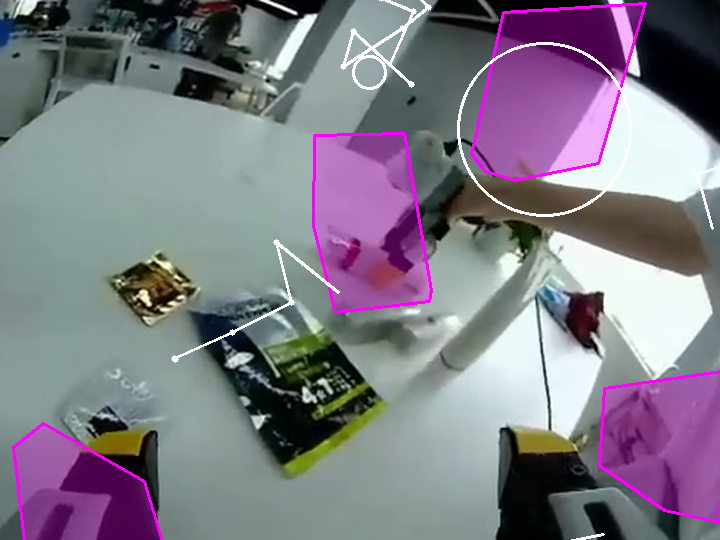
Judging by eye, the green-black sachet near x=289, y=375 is 23.3 centimetres from the camera.
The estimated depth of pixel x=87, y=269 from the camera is 19.1 centimetres.
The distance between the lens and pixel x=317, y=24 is 233.4 centimetres.
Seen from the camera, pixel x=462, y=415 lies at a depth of 30.8 centimetres.
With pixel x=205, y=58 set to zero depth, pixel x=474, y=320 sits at -211.1 centimetres.
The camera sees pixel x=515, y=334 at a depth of 60.3 centimetres.
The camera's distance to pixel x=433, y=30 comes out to 298.3 centimetres.
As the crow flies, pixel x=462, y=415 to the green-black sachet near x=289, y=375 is 20.3 centimetres.
